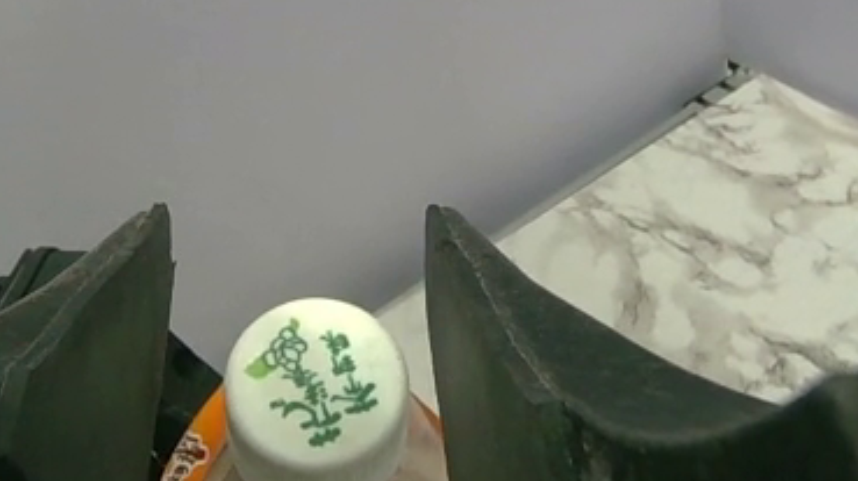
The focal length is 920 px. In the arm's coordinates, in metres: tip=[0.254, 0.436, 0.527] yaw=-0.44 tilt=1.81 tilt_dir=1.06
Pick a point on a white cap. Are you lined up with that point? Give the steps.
White cap: at (315, 370)
Spot straight below the gripper: below the picture
Error right in the picture ≈ 0.000 m
Error up in the picture ≈ -0.019 m (measured in the arm's xy plane; from this camera angle, the point appears above the landing spot)
Picture right, in the arm's axes = (cos(yaw), sin(yaw)) = (cos(-0.44), sin(-0.44)) = (0.905, -0.426)
Picture up, in the arm's axes = (-sin(yaw), cos(yaw)) = (0.426, 0.905)
Move = error right × picture right + error up × picture up = 0.000 × (0.905, -0.426) + (-0.019) × (0.426, 0.905) = (-0.008, -0.017) m
New position = tip + move = (0.254, 0.436) + (-0.008, -0.017) = (0.246, 0.419) m
Length of the move = √((-0.008)² + (-0.017)²) = 0.019 m
Lined up (within 0.02 m)? 0.019 < 0.02, so yes
